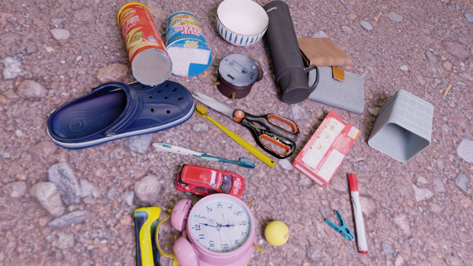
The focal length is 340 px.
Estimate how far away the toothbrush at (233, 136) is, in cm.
64.7
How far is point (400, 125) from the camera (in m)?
0.651
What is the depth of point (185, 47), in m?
0.644
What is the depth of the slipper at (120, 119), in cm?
59.2
